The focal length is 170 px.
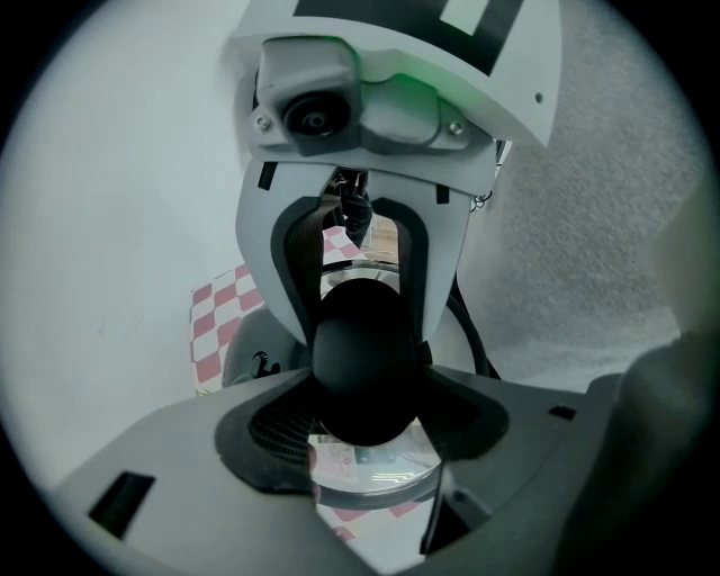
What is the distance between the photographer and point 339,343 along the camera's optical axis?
0.09m

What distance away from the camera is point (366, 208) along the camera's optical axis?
102.3 centimetres

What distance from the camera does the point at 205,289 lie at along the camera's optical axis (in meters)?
0.46

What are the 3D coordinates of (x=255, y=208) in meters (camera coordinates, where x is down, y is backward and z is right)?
(-0.041, -0.079, -0.058)

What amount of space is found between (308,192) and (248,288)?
0.51 metres

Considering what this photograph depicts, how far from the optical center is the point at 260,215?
0.08 meters

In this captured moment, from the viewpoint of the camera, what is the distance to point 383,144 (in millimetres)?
60

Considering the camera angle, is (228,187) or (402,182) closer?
(402,182)

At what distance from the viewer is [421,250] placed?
0.305 feet

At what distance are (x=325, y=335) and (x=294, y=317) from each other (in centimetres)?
2.9

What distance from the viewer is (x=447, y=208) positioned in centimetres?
7.9

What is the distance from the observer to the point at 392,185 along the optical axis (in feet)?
0.25

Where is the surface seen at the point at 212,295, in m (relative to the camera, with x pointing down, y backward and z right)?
(0.037, -0.447, -0.492)

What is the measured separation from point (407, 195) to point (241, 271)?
0.61 m

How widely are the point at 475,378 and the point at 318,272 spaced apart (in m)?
0.11

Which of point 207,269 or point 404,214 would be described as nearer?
point 404,214

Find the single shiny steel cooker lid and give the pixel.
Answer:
[378,470]

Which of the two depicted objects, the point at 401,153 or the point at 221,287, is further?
the point at 221,287
